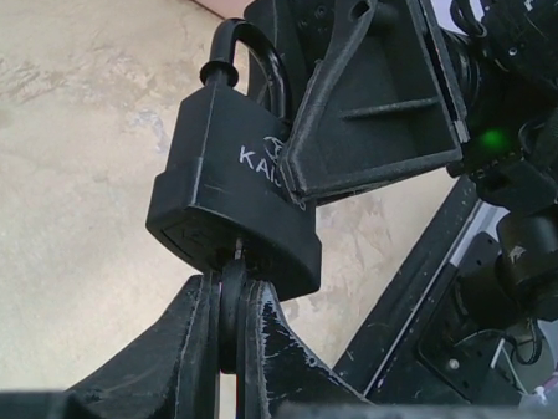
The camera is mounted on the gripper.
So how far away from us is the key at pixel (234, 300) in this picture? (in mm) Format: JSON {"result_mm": 132}
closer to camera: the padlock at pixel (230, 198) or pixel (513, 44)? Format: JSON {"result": "padlock at pixel (230, 198)"}
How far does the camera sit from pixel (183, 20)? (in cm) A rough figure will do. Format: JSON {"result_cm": 61}
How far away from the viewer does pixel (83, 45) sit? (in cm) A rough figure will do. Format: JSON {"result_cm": 53}
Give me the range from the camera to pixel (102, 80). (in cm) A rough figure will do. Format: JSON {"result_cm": 52}
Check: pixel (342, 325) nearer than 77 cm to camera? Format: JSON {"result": true}
